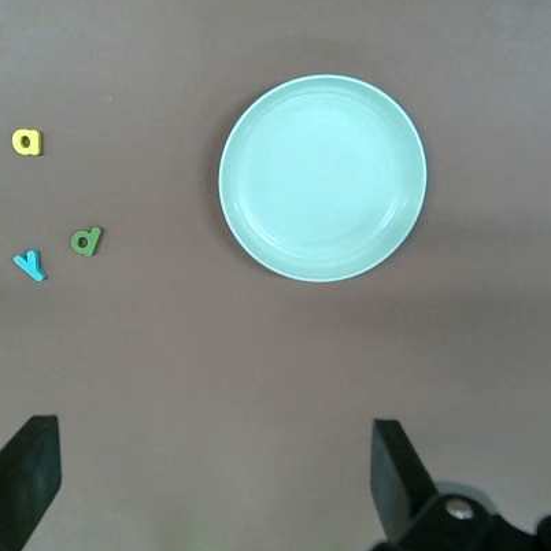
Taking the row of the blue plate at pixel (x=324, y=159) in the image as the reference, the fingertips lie below it.
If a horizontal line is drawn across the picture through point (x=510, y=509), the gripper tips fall above it.
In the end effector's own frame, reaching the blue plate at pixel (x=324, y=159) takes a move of 0.082 meters right, 0.094 meters up and 0.370 meters forward.
